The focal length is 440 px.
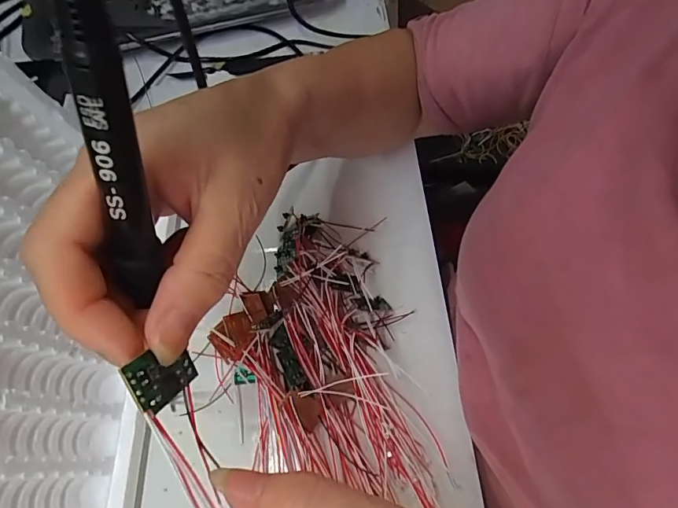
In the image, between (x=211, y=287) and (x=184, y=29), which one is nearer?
(x=211, y=287)

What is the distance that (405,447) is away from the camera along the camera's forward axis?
296 mm

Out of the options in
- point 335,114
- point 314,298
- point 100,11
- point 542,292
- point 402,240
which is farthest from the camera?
point 100,11

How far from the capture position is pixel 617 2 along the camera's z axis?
0.209 meters

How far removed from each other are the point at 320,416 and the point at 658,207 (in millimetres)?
224

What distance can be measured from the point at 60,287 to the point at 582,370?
207mm

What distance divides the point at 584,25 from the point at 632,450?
0.201m

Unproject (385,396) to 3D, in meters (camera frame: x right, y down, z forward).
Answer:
(0.032, 0.099, 0.308)

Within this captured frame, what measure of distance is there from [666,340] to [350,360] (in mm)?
189

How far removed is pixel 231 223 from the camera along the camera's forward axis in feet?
0.523

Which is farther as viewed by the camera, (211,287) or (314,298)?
(314,298)

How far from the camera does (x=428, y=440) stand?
0.300 m

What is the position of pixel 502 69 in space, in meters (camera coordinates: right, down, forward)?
(0.101, -0.114, 0.274)

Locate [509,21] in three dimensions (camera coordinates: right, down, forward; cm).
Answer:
(10.3, -14.0, 26.7)

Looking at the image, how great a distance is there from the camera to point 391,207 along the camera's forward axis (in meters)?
0.371

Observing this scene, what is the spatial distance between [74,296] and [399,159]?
0.299 metres

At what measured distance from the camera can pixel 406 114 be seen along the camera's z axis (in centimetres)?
33.7

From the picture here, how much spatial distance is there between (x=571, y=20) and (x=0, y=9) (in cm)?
59.6

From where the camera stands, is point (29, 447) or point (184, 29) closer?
point (184, 29)

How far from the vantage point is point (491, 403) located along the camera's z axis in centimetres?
27.7

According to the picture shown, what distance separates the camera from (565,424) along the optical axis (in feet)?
0.676

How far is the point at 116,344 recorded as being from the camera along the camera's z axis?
5.37 inches

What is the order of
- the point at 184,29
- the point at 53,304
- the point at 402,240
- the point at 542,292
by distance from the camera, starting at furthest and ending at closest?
the point at 402,240 > the point at 542,292 > the point at 184,29 > the point at 53,304
